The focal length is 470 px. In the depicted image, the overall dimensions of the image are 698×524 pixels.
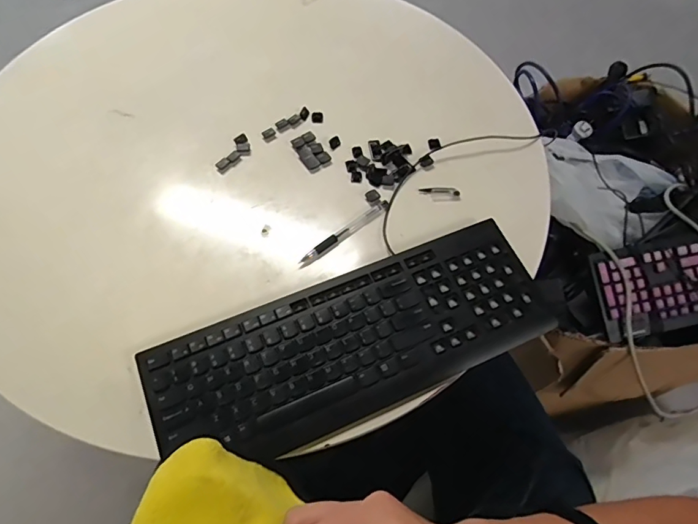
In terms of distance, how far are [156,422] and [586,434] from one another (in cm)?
97.9

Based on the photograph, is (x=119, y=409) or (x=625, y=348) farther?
(x=625, y=348)

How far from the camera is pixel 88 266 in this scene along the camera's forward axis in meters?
0.53

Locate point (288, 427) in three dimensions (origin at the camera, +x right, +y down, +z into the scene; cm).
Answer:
(-5.8, 15.8, 44.8)

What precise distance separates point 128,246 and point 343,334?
0.27 metres

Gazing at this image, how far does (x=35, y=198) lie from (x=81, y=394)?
0.842ft

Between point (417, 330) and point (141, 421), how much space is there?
285 mm

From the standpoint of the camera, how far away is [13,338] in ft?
1.58

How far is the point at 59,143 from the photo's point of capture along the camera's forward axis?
611 mm

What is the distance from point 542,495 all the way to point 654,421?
0.57 m

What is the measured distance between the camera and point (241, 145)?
2.016ft

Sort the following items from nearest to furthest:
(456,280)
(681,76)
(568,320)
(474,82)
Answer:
1. (456,280)
2. (474,82)
3. (568,320)
4. (681,76)

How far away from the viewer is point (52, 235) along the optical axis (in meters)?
0.54

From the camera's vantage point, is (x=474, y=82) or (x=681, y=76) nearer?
(x=474, y=82)

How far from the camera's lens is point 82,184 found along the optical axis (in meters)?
0.58

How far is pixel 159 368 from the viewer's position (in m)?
0.46

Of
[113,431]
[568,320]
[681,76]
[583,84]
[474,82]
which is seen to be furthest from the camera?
[583,84]

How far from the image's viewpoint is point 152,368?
1.508ft

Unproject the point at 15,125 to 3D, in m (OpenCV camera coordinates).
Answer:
(-0.444, -0.182, 0.620)

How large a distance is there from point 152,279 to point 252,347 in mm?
149

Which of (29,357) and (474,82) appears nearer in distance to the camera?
(29,357)

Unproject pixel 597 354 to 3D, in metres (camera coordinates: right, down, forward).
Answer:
(0.399, 0.149, 0.753)

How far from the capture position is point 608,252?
0.76 meters
